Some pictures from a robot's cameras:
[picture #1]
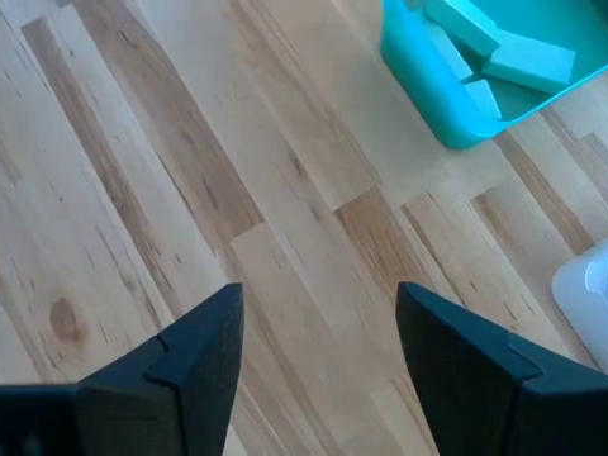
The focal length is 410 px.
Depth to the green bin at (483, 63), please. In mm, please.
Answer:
310
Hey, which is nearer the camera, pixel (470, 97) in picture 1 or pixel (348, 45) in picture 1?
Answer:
pixel (470, 97) in picture 1
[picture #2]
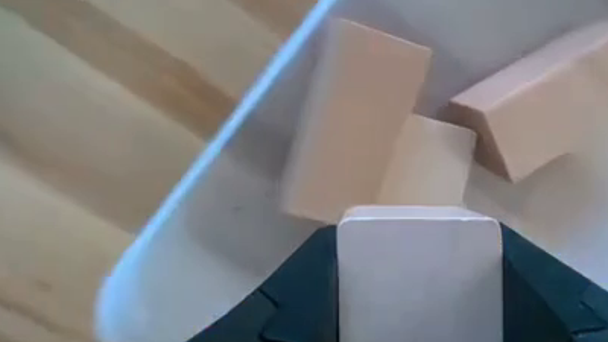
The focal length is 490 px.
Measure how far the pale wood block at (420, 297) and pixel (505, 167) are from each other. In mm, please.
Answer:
89
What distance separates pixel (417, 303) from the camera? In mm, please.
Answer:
84
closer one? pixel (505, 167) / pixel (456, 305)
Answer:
pixel (456, 305)
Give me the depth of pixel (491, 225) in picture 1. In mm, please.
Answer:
302
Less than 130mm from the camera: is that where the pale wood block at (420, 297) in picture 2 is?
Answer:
yes
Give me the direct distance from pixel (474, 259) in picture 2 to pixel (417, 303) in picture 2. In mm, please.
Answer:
13
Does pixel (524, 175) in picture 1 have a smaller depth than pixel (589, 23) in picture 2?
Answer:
no
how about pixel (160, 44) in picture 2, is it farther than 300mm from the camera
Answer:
no
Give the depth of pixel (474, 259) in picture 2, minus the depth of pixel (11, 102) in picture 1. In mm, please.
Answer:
-210
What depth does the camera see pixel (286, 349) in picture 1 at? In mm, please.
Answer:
276
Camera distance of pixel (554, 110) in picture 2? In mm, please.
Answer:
152
